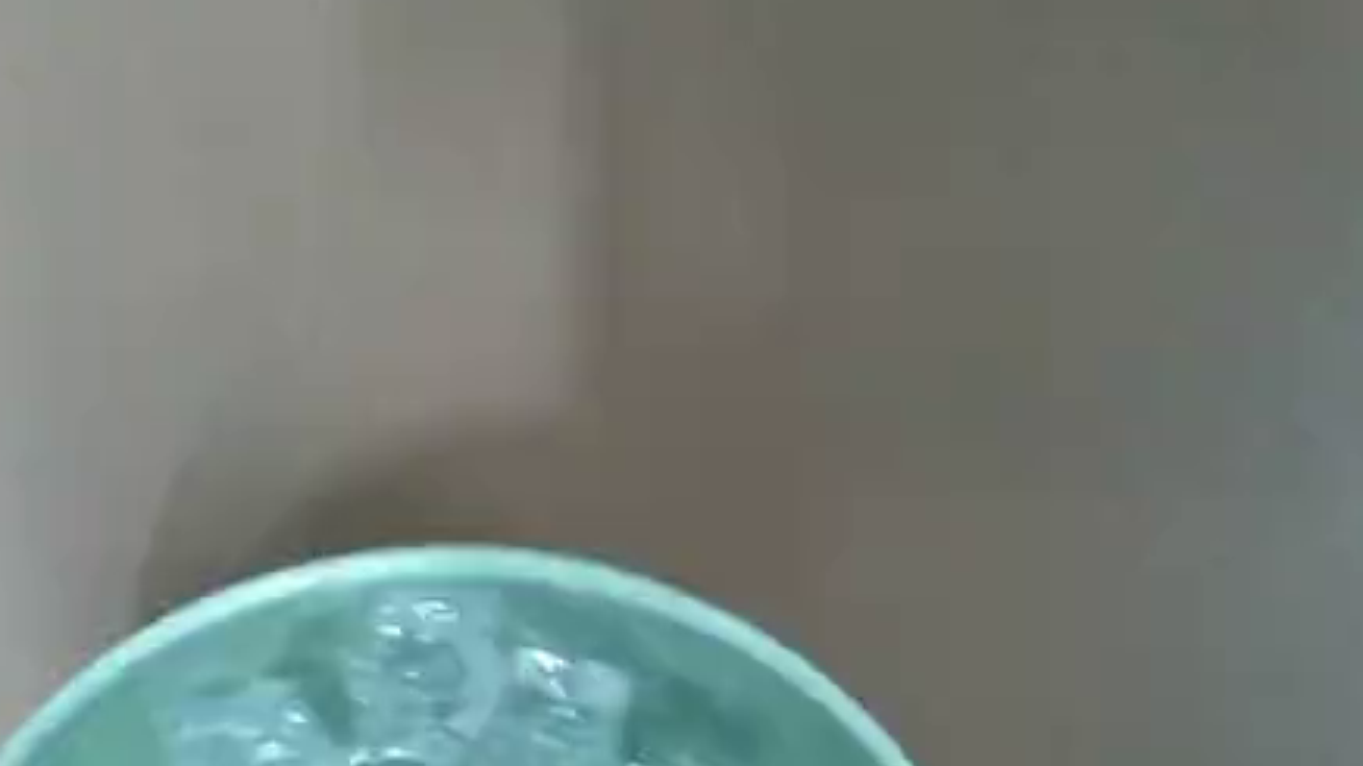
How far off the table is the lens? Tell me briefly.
The camera is at 185 millimetres.
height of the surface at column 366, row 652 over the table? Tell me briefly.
It's 16 millimetres up.
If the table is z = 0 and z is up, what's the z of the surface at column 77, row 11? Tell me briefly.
Its height is 0 millimetres.
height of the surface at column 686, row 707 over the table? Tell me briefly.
Its height is 19 millimetres.
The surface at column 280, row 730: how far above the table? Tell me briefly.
Its height is 15 millimetres.
